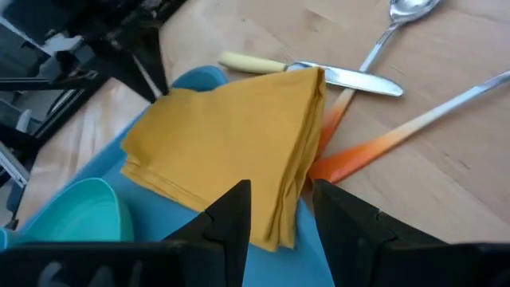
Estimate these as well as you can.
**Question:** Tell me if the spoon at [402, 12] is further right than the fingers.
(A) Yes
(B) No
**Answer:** A

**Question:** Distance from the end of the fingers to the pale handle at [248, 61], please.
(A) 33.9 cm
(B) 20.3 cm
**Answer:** B

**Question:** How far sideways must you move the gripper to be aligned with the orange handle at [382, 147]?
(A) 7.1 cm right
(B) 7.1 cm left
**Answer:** A

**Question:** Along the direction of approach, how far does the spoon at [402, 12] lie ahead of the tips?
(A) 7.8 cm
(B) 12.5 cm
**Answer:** B

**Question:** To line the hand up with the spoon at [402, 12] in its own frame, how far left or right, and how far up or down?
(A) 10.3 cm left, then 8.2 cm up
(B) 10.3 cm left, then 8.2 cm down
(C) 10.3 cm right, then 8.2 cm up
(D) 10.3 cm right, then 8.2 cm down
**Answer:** C

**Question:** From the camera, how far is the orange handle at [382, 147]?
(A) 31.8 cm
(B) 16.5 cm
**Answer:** B

